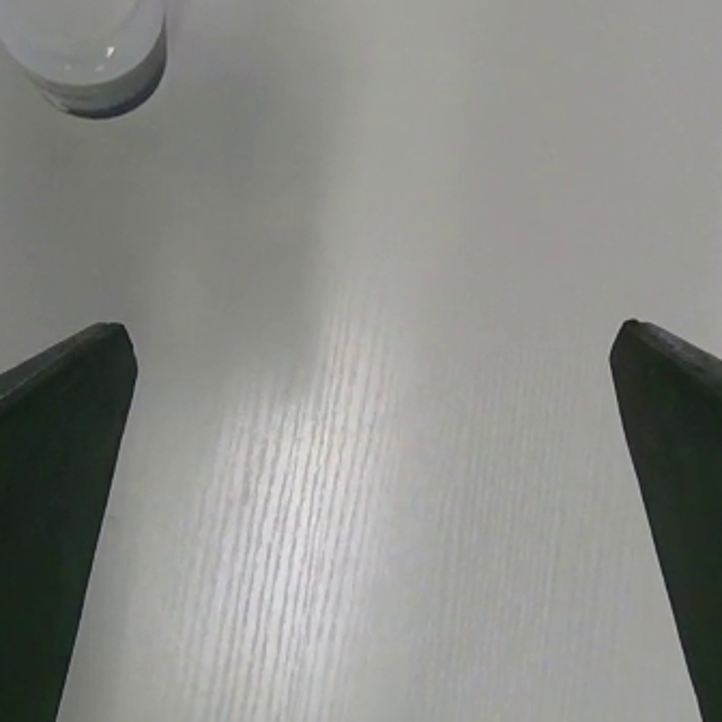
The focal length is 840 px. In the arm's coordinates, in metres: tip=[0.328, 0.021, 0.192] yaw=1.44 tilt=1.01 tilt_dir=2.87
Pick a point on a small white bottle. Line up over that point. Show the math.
Small white bottle: at (78, 16)
Going straight down, the gripper lands at: (275, 336)
Offset right in the image: about -0.063 m
Offset up in the image: about 0.087 m
Image right, in the arm's axes = (cos(yaw), sin(yaw)) = (cos(1.44), sin(1.44)) = (0.130, 0.991)
Image up, in the arm's axes = (-sin(yaw), cos(yaw)) = (-0.991, 0.130)
Move = offset right * image right + offset up * image up = -0.063 * (0.130, 0.991) + 0.087 * (-0.991, 0.130) = (-0.094, -0.051) m
New position = tip + move = (0.328, 0.021) + (-0.094, -0.051) = (0.234, -0.030) m
Distance to move = sqrt((-0.094)^2 + (-0.051)^2) = 0.107 m
Lined up already (within 0.02 m)? 0.107 >= 0.02, so no
